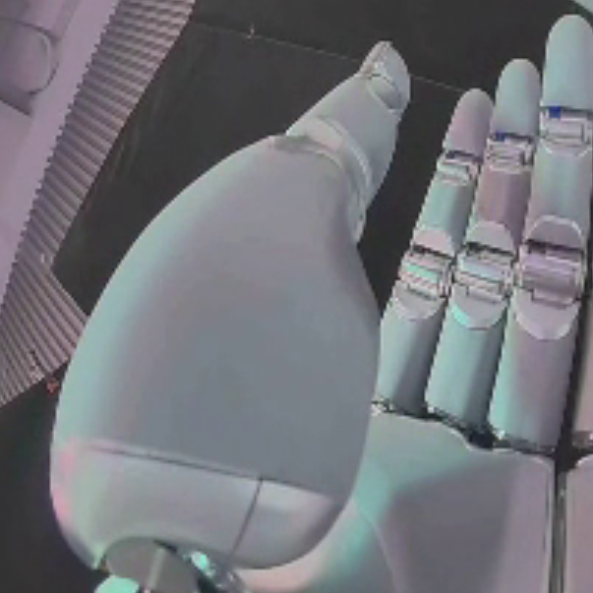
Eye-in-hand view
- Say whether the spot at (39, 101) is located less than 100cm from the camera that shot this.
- nope
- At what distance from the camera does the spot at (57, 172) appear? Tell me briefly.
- Somewhere near 136.1cm.
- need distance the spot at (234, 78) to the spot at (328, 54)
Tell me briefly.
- Roughly 27.0cm.
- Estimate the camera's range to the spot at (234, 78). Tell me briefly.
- 96.0cm, roughly.
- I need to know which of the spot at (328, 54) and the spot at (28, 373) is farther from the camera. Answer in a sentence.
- The spot at (28, 373) is deeper.
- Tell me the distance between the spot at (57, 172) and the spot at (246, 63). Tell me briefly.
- ~89.6cm
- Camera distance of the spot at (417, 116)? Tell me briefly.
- Somewhere near 71.6cm.
